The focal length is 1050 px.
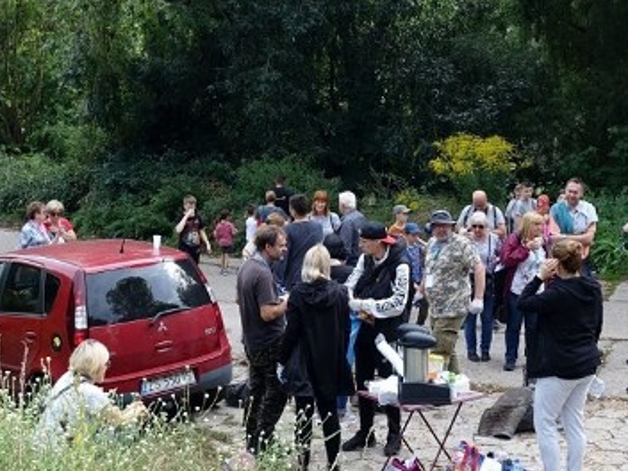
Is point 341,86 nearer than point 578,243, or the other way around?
point 578,243

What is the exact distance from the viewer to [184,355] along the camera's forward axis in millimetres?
9301

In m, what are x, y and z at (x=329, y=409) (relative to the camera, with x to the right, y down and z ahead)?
(0.11, 1.26, 7.66)

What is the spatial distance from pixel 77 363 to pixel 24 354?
307 cm

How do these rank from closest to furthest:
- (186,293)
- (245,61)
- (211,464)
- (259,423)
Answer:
(211,464)
(259,423)
(186,293)
(245,61)

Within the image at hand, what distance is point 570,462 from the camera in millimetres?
7379

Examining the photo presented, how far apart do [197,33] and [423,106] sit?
5.12m

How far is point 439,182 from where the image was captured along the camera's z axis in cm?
2188

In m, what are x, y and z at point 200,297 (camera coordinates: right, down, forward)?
(-1.02, 0.55, 9.54)

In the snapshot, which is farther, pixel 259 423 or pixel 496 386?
pixel 496 386

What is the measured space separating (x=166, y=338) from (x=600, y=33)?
1694 cm

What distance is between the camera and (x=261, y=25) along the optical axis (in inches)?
859

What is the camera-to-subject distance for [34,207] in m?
13.2

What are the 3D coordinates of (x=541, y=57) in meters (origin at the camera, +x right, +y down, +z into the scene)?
(5.27, -4.11, 24.24)

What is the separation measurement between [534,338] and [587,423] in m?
2.20

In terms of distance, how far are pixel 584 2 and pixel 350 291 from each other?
653 inches

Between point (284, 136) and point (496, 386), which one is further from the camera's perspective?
point (284, 136)

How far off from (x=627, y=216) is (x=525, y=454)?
1048 cm

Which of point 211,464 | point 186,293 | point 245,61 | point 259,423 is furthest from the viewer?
point 245,61

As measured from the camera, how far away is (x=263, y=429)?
25.4 feet

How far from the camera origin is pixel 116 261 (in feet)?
30.3

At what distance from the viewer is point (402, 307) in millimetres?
8722

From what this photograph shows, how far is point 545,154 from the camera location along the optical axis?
76.1 feet
